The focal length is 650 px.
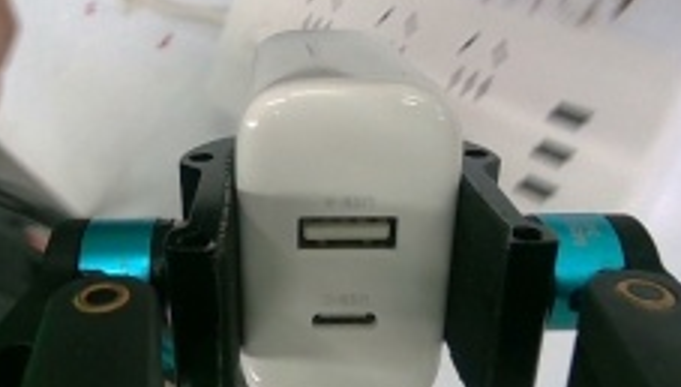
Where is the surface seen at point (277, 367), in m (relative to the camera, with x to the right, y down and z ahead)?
(-0.011, 0.029, 0.109)

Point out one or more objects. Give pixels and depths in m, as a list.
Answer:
- charger (349, 328): 0.106 m

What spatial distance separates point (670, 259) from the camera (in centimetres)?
24.5

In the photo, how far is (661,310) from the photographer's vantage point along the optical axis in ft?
0.245

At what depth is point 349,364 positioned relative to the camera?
0.109 meters

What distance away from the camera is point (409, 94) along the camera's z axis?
0.302 feet

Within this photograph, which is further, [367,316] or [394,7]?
[394,7]

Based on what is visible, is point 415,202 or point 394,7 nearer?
point 415,202

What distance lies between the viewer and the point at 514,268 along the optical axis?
8.6 cm

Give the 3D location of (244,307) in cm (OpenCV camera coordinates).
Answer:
(-1.5, 1.8, 10.3)

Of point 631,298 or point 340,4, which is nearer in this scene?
point 631,298

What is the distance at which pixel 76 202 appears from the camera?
1.536 ft

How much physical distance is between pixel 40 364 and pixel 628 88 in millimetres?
214

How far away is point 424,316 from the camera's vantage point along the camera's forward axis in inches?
4.15

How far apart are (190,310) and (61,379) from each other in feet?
0.083

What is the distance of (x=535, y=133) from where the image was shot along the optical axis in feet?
0.802

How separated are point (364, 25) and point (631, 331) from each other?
236 millimetres
